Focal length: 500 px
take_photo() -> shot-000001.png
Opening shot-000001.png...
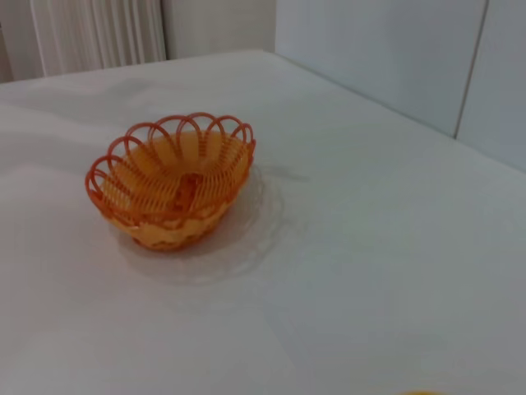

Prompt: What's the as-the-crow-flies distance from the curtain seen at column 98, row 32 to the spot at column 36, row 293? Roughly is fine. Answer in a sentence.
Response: A straight line from the curtain seen at column 98, row 32 to the spot at column 36, row 293 would be 66 inches long.

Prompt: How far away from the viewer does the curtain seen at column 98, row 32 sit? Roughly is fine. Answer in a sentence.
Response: The depth of the curtain seen at column 98, row 32 is 71 inches.

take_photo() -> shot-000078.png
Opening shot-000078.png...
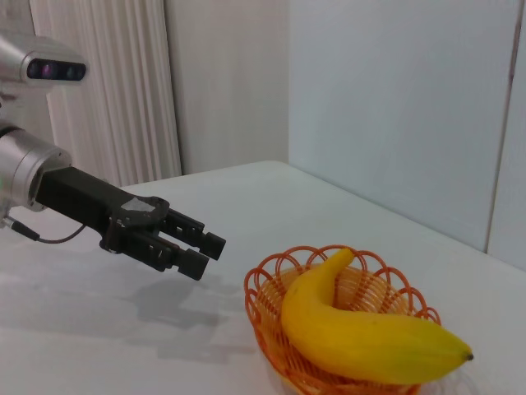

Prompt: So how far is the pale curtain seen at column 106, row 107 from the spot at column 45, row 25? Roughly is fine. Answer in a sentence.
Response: The vector from the pale curtain seen at column 106, row 107 to the spot at column 45, row 25 has a length of 13 inches.

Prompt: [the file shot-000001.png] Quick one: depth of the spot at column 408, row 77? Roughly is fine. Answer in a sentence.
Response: The camera is separated from the spot at column 408, row 77 by 23 inches.

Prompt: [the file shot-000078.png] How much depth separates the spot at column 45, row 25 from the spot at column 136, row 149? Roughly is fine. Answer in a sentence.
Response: The depth of the spot at column 136, row 149 minus the depth of the spot at column 45, row 25 comes out to 15 inches.

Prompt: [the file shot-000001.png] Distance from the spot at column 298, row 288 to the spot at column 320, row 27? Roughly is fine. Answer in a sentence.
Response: Measured in 3D, the distance from the spot at column 320, row 27 to the spot at column 298, row 288 is 19 inches.

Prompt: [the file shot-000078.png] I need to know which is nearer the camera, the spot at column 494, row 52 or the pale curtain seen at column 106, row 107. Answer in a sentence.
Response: Between the spot at column 494, row 52 and the pale curtain seen at column 106, row 107, the lens is nearest to the spot at column 494, row 52.

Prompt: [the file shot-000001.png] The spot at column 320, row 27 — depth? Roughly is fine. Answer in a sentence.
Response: The distance between the lens and the spot at column 320, row 27 is 28 inches.

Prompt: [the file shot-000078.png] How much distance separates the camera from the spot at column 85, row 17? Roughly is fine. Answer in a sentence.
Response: The depth of the spot at column 85, row 17 is 62 inches.

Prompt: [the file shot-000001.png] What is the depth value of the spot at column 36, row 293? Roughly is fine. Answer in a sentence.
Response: The spot at column 36, row 293 appears at a camera distance of 13 inches.

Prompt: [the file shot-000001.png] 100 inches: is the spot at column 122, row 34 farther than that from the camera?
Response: No

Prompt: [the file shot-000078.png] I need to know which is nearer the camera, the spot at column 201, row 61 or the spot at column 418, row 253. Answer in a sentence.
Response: Comparing how far the spot at column 201, row 61 and the spot at column 418, row 253 are from the camera, the nearer is the spot at column 418, row 253.

